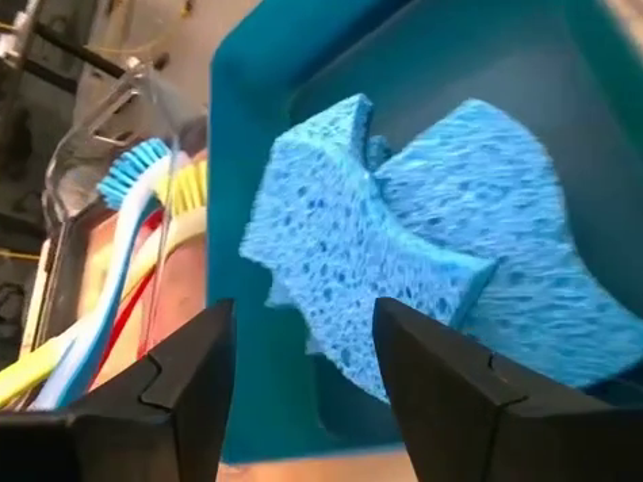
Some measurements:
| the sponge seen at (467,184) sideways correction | 6.3 cm to the right |
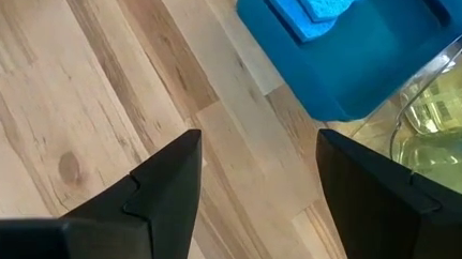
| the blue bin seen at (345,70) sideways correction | 12.1 cm to the right |
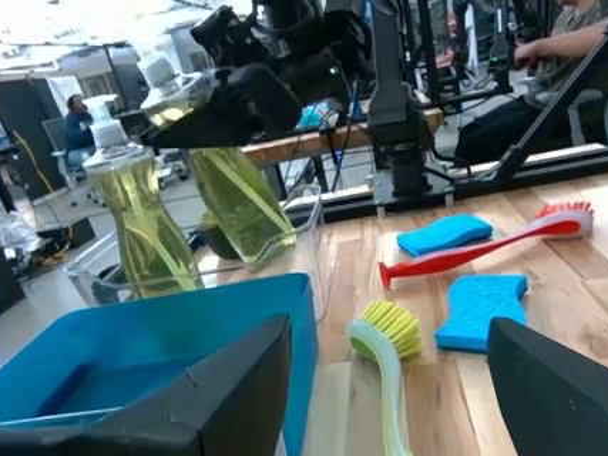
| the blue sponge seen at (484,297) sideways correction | 11.0 cm to the right |
